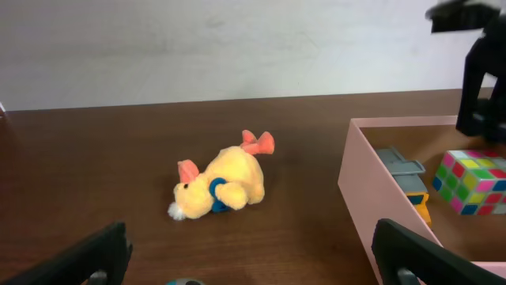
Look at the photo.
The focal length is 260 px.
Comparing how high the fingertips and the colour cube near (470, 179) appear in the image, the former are lower.
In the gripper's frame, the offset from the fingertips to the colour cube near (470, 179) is 24.8 cm to the right, 9.4 cm down and 17.4 cm forward.
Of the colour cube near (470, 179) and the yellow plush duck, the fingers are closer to the yellow plush duck.
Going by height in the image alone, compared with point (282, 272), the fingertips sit higher.
